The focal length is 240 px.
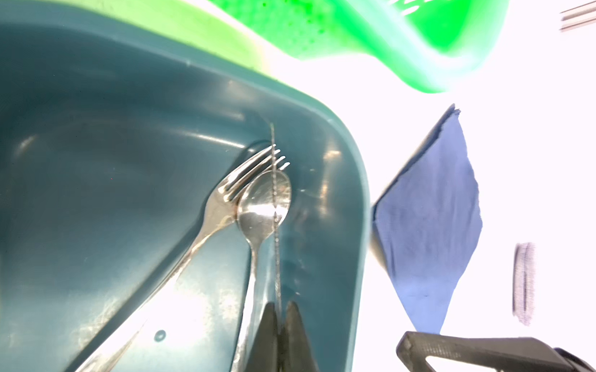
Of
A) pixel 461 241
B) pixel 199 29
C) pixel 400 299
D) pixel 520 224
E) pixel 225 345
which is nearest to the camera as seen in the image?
pixel 199 29

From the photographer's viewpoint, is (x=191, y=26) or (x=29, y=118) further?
(x=191, y=26)

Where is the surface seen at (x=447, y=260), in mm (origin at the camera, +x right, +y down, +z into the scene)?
(188, 88, 326)

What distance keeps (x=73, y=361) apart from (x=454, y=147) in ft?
1.249

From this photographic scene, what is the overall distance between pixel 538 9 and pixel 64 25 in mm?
701

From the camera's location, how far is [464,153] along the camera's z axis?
1.084 ft

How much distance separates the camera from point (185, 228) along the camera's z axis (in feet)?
0.439

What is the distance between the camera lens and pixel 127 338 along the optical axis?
0.122 m

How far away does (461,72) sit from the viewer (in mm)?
112

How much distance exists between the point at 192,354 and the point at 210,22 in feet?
0.596

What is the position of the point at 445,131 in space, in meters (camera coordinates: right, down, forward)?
(0.171, -0.060, 0.295)

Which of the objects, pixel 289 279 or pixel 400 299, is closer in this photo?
pixel 289 279

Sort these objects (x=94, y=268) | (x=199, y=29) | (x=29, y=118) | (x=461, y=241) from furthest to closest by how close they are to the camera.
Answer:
(x=461, y=241) → (x=199, y=29) → (x=94, y=268) → (x=29, y=118)

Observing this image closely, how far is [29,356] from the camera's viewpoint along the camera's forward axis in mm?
100

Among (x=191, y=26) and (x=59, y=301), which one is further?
(x=191, y=26)

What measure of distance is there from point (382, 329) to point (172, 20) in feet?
0.991

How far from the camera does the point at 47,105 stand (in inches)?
3.50

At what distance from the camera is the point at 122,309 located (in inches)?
4.70

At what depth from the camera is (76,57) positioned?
2.63 inches

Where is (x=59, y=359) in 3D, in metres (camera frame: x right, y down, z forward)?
(-0.109, 0.074, 0.106)

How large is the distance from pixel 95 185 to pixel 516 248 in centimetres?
67.0

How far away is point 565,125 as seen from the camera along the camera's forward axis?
56.7 cm

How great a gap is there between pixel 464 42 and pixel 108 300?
206mm
